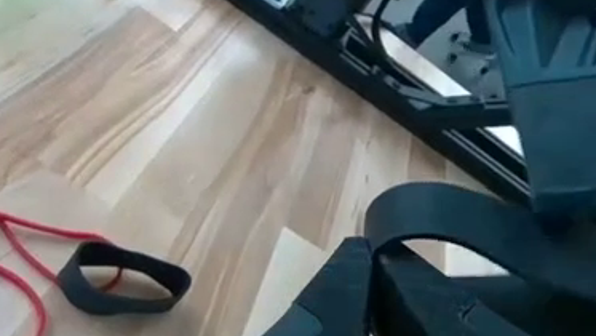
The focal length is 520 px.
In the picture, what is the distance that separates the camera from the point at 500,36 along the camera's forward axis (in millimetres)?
132

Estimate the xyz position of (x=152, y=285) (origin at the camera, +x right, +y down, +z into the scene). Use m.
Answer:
(-0.070, 0.057, 0.253)

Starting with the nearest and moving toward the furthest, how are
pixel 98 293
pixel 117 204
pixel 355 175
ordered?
pixel 98 293 < pixel 117 204 < pixel 355 175

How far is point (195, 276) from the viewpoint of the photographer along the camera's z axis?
10.59 inches

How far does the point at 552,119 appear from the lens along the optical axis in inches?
4.21

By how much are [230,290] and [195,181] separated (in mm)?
71

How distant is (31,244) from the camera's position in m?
0.235

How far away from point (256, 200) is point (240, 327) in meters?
0.087

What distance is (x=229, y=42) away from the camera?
424 mm

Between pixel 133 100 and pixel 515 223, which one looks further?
pixel 133 100

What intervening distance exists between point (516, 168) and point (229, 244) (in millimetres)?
372

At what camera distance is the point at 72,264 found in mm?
220

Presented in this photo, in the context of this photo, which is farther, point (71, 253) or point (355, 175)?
point (355, 175)

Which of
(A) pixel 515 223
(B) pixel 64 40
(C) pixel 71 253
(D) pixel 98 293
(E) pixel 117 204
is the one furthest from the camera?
(B) pixel 64 40

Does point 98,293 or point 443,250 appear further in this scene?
point 443,250

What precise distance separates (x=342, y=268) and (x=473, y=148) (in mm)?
461

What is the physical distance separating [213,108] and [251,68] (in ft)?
0.236

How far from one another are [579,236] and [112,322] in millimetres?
195

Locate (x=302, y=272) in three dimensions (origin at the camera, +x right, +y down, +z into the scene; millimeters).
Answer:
(3, 63, 310)

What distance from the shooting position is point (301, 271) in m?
0.310

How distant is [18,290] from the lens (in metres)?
0.219

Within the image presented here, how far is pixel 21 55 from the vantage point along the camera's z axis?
0.299 meters

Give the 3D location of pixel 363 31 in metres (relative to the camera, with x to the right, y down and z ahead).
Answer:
(0.064, -0.131, 0.497)
